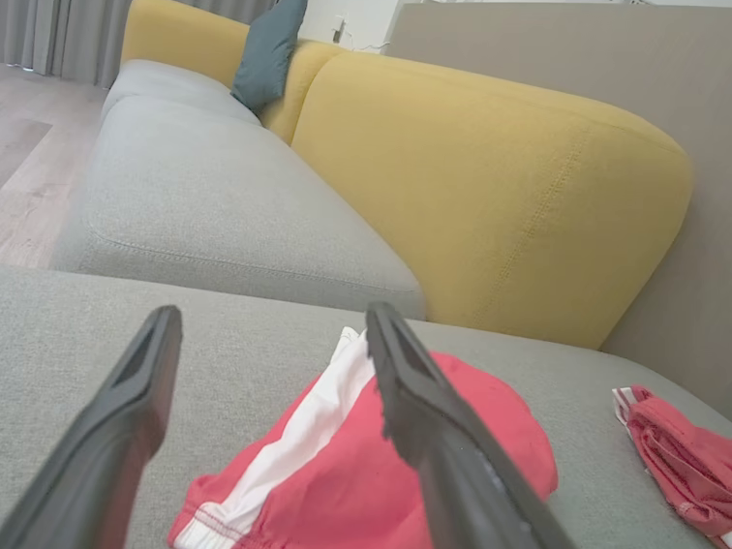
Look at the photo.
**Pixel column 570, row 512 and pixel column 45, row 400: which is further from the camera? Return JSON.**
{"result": "pixel column 570, row 512"}

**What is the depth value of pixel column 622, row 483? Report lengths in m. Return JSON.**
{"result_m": 0.411}

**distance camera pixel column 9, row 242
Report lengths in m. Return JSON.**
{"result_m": 1.008}

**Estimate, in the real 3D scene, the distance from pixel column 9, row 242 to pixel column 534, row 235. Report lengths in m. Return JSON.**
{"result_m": 1.134}

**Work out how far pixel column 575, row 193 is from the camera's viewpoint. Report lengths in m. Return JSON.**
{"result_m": 0.724}

